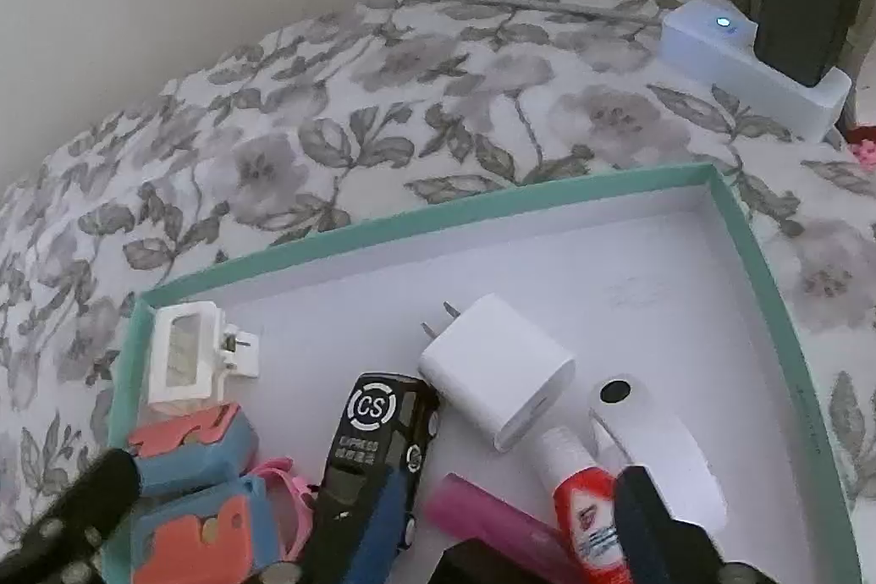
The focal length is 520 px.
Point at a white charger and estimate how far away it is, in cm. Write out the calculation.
Pixel: (499, 370)
Endpoints: (456, 409), (538, 326)
Span in the image = √((538 − 456)² + (409 − 326)²) = 117 px
True span ≈ 4.1 cm
Depth = focal length × true span ÷ span in the image = 520 × 4.1 ÷ 117 = 18.2 cm
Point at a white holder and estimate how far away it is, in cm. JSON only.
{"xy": [186, 353], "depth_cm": 20.7}
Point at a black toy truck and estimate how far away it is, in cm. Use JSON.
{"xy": [381, 429], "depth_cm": 17.2}
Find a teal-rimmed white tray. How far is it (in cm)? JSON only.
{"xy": [766, 285], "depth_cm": 18.2}
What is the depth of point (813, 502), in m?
0.16
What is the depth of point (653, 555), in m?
0.09
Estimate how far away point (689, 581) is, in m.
0.08
